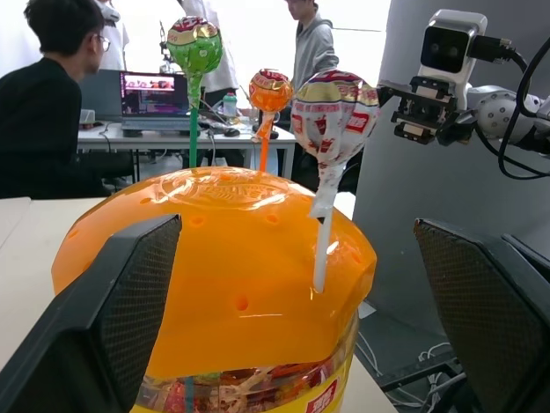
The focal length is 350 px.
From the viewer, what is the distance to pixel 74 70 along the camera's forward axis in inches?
39.54

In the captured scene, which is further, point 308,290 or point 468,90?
point 468,90

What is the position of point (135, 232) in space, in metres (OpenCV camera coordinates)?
(-0.032, 0.006, 0.079)

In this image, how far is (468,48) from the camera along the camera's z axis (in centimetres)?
30.9

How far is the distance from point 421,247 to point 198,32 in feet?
0.582

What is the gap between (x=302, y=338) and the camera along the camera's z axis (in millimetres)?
125

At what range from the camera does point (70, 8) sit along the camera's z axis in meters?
0.919

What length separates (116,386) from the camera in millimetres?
63

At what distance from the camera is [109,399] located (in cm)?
6.2

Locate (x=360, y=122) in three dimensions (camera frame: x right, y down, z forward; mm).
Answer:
(28, -28, 116)

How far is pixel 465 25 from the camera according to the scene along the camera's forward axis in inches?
11.95

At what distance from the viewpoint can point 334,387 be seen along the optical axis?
154mm

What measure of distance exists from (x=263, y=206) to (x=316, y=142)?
47 mm

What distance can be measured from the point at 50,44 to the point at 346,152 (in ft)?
3.718

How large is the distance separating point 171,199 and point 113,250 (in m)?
0.087

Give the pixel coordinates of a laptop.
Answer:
(154, 96)

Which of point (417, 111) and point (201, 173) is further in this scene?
point (417, 111)

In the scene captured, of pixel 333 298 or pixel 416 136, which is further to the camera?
pixel 416 136
